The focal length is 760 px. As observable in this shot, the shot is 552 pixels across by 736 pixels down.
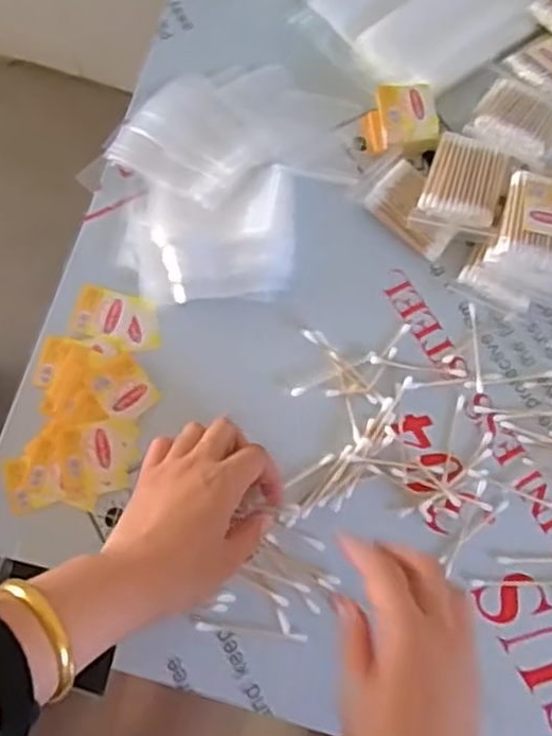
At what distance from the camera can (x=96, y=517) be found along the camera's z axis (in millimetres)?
526

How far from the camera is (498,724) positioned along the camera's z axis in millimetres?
514

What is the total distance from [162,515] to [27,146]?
2.550ft

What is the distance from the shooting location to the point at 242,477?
1.583 feet

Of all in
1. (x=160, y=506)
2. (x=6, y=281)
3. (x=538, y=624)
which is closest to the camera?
(x=160, y=506)

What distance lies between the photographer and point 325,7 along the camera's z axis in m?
0.648

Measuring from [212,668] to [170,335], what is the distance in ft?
0.748

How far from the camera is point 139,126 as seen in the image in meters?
0.593

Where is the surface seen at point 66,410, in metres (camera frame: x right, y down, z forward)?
(-0.151, 0.030, 0.544)

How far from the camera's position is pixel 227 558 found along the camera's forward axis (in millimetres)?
479

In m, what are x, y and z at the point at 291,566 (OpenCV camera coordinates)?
(0.010, 0.132, 0.523)

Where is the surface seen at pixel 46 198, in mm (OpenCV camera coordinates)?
(-325, -239, 1049)

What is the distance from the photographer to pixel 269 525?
53.0cm

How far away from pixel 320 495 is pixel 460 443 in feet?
0.356

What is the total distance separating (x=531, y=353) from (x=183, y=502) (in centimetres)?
29.1

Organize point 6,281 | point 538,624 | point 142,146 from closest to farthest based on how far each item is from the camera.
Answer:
1. point 538,624
2. point 142,146
3. point 6,281

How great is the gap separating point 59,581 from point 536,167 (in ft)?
1.472

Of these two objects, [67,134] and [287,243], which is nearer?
[287,243]

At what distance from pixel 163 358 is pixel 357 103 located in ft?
0.871

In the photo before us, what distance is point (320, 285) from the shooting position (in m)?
0.572

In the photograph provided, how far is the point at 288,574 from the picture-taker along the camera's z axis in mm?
523

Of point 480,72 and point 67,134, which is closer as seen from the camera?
point 480,72
